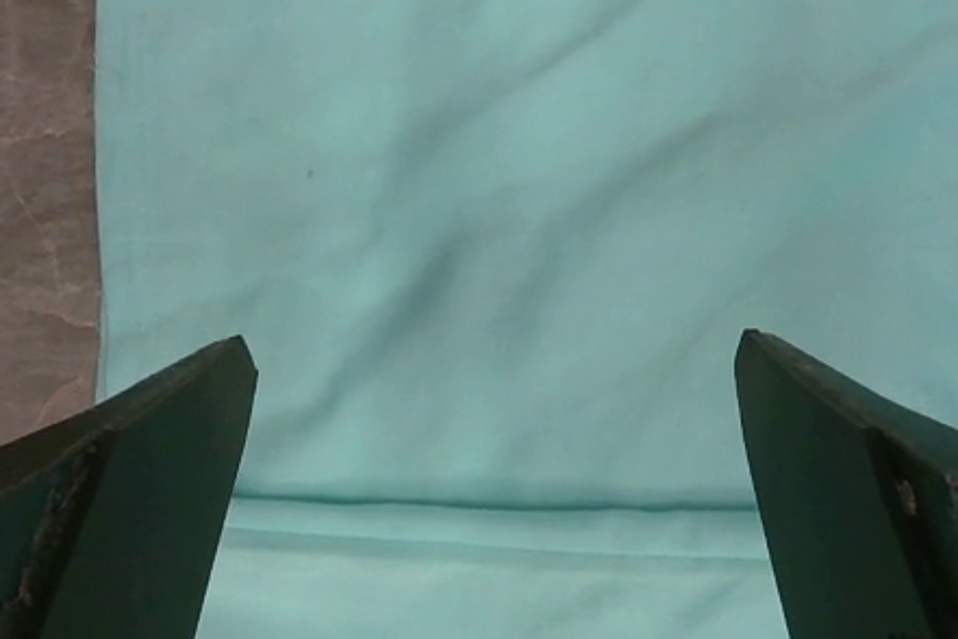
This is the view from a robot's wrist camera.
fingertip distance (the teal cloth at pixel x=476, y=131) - 14.3 centimetres
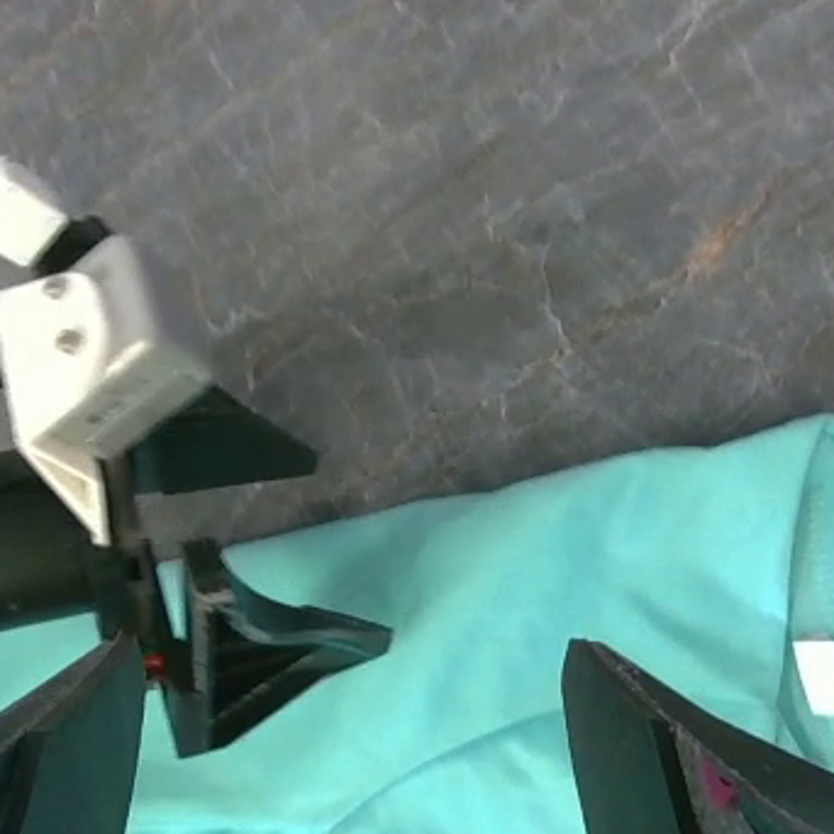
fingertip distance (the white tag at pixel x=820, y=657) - 24.2 centimetres
